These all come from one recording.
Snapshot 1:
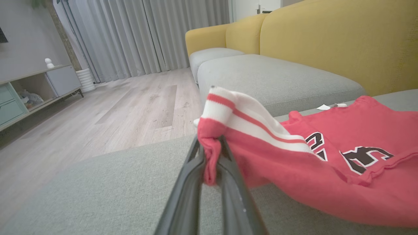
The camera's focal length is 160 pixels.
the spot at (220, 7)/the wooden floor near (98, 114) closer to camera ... wooden floor near (98, 114)
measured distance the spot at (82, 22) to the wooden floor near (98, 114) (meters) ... 2.4
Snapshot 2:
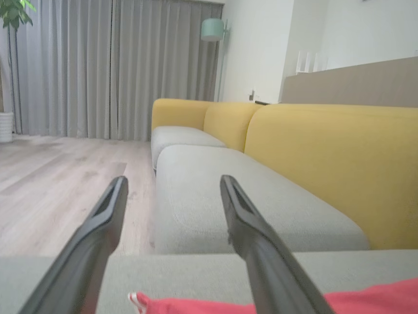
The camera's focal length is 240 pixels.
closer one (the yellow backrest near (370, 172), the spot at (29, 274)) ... spot at (29, 274)
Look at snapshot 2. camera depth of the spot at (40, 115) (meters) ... 3.1
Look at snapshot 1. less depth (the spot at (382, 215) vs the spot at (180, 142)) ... spot at (382, 215)
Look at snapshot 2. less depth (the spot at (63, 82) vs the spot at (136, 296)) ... spot at (136, 296)
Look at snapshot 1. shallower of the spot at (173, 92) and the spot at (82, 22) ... spot at (173, 92)
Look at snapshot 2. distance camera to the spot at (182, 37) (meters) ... 3.4
